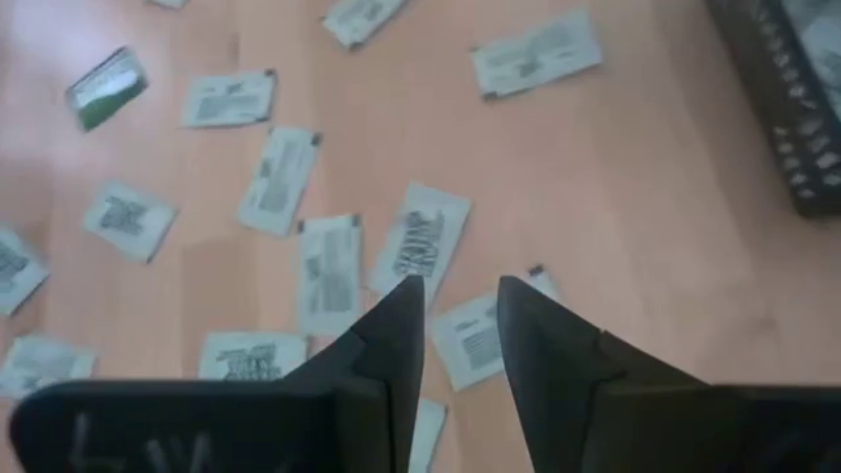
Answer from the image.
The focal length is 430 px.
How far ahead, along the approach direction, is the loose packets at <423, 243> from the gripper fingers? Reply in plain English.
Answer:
Along where the gripper points, the separation between its tips and the loose packets at <423, 243> is 10.6 cm.
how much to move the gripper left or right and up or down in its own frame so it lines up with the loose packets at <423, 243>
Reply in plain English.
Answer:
In the gripper's own frame, pointing the fingers straight at the loose packets at <423, 243> calls for a shift of 0.8 cm left and 2.4 cm down.
